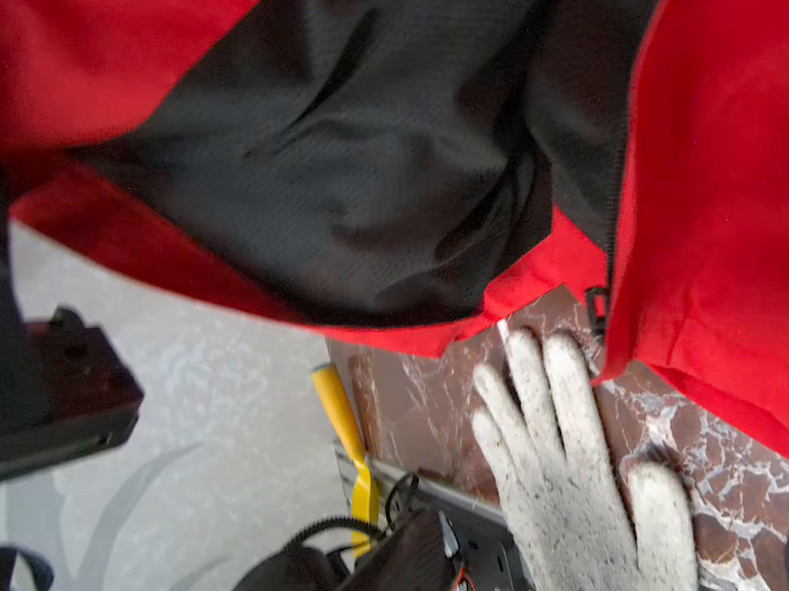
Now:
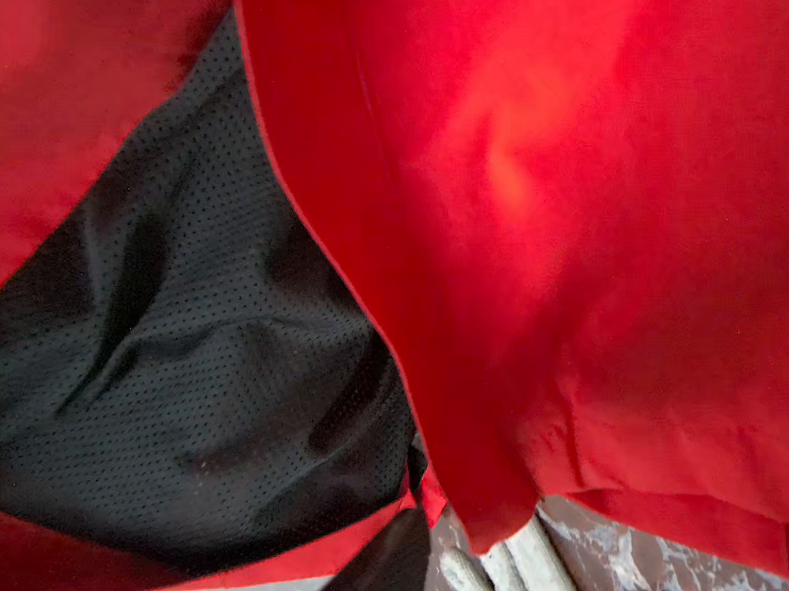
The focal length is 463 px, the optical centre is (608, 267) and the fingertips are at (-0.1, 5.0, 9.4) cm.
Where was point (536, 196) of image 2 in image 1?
[761, 151]
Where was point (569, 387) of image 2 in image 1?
[698, 295]
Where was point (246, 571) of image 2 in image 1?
[358, 333]
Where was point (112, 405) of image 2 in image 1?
[287, 163]
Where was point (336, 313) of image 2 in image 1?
[488, 150]
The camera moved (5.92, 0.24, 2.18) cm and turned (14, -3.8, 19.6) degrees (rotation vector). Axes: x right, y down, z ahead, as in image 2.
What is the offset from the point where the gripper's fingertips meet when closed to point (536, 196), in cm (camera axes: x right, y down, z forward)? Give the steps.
Match in image 1: (761, 151)
Lens distortion: small
With the camera's turn undone = (761, 151) rotated by (-14, 3.8, -19.6) degrees = (760, 215)
Parallax in x = 760 − 536 = 224 px
Pixels from centre = 760 − 608 = 152 px
Depth = (focal length × move right − pixels from centre × move ahead) / parallax = (463 × 5.92 − 152 × 2.18) / 224 = (2740.96 − 331.36) / 224 = 2409.6 / 224 = 10.8 cm
Right of the camera ≈ -1.7 cm
Down from the camera ≈ -1.5 cm
From the fingertips = (right, down, depth) − fingertips = (-1.7, -1.5, 10.8) − (-0.1, 5.0, 9.4) = (-1.6, -6.5, 1.4) cm
Between the fingers? no
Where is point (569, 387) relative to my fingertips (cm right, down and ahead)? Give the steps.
Match in image 1: (698, 295)
Lens distortion: small
With the camera's turn undone = (698, 295) rotated by (-14, 3.8, -19.6) degrees = (758, 372)
Parallax in x = 758 − 569 = 189 px
Pixels from centre = 758 − 608 = 150 px
Depth = (focal length × move right − pixels from centre × move ahead) / parallax = (463 × 5.92 − 150 × 2.18) / 189 = (2740.96 − 327) / 189 = 2413.96 / 189 = 12.8 cm
Right of the camera ≈ -1.1 cm
Down from the camera ≈ 3.1 cm
From the fingertips = (right, down, depth) − fingertips = (-1.1, 3.1, 12.8) − (-0.1, 5.0, 9.4) = (-1.0, -1.9, 3.4) cm
Between the fingers? no
